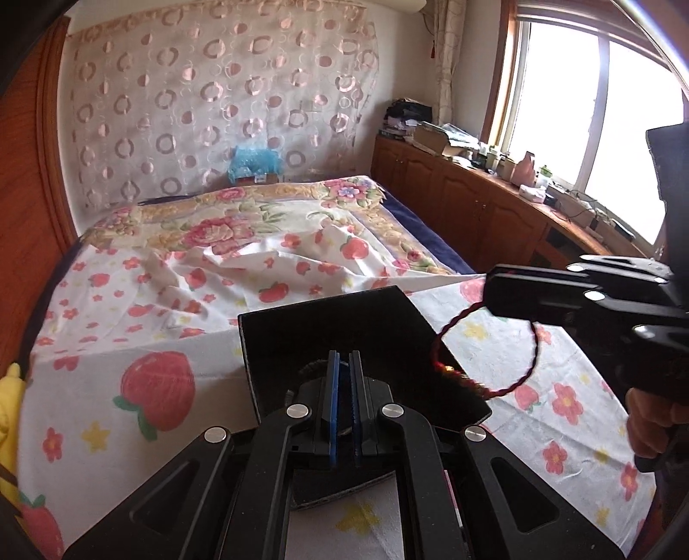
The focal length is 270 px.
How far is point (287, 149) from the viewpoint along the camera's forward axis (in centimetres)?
170.6

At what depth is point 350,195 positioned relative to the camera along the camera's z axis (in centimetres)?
120.3

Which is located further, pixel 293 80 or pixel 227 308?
pixel 293 80

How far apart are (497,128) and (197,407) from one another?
213.1 cm

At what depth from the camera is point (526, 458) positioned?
0.504ft

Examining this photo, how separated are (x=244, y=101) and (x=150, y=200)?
957 mm

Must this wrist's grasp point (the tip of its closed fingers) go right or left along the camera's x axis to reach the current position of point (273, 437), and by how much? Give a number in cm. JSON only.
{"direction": "left", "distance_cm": 2.0}

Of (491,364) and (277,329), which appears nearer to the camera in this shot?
(277,329)

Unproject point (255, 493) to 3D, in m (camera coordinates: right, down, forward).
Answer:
(-0.020, 0.046, 0.045)

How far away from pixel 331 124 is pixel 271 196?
3.342 ft

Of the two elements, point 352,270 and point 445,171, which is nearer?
point 352,270

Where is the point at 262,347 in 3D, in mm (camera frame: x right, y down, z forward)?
(-59, 39, 181)

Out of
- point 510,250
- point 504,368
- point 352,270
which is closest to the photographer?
point 504,368

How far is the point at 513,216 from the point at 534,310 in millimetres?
1331

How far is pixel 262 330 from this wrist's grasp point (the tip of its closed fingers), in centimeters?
7.5

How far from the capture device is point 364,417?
7.8cm

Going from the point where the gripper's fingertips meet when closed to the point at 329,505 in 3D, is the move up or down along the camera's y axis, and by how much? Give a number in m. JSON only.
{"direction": "down", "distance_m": 0.101}

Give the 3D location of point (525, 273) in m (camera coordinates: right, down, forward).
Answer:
(0.078, -0.008, 0.095)

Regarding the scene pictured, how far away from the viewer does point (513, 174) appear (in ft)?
4.069

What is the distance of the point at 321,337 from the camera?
200mm

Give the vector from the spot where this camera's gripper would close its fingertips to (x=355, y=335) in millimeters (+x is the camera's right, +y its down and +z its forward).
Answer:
(10, -1, 77)

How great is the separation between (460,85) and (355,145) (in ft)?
3.321

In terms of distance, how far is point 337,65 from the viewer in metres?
1.360

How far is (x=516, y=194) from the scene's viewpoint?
1.067 metres

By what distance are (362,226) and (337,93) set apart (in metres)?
1.282

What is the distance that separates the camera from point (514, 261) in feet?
3.768

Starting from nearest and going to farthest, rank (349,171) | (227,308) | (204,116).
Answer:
(227,308) → (204,116) → (349,171)
